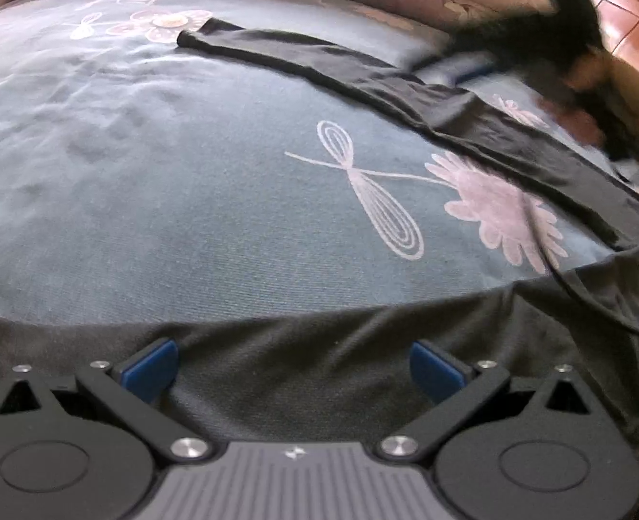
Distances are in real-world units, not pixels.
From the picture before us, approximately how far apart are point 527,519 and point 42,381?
11.1 centimetres

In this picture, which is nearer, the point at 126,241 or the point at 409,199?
the point at 126,241

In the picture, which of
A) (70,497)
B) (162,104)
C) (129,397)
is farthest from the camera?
(162,104)

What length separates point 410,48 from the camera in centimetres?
52.1

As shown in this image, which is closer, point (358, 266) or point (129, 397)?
point (129, 397)

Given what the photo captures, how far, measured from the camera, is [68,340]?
132 millimetres

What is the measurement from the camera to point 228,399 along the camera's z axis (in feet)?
0.452

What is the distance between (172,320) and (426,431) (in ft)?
0.410

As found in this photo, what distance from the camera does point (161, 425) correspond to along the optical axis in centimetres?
6.6

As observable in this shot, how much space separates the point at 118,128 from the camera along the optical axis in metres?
0.226

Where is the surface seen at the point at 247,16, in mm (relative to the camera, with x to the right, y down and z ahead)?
(-104, -376, 452)

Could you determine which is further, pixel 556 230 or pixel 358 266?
pixel 556 230

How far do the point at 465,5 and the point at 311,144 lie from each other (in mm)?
871

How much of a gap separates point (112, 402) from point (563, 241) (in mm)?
351

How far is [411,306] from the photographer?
0.601 feet

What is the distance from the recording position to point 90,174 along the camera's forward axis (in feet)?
0.633

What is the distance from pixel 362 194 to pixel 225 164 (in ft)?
0.307

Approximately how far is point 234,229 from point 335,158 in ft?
0.333

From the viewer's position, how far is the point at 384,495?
0.049m

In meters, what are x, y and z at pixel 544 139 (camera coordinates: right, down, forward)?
(0.321, -0.168, 0.414)

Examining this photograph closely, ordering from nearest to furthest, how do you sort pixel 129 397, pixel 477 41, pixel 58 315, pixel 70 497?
pixel 70 497
pixel 129 397
pixel 58 315
pixel 477 41

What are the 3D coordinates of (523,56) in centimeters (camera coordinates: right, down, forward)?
(15.0, -14.4, 19.6)

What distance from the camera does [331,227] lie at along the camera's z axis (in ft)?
0.693
